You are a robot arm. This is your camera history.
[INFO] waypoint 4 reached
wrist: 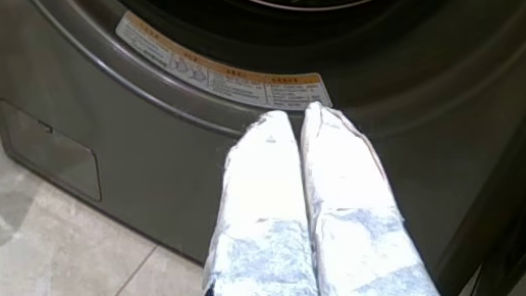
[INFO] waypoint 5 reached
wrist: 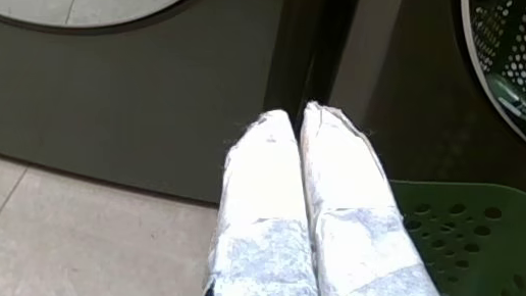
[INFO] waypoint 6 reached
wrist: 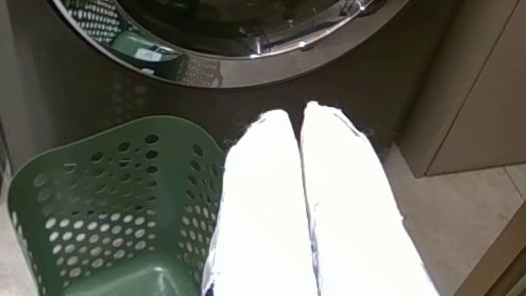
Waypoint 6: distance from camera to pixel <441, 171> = 122.5 centimetres
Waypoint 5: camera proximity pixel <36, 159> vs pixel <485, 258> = pixel <485, 258>
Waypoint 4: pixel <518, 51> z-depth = 47.5 centimetres
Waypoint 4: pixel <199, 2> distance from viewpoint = 68.9 centimetres
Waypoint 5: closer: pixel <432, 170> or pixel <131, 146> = pixel <432, 170>
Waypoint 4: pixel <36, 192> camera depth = 94.1 centimetres
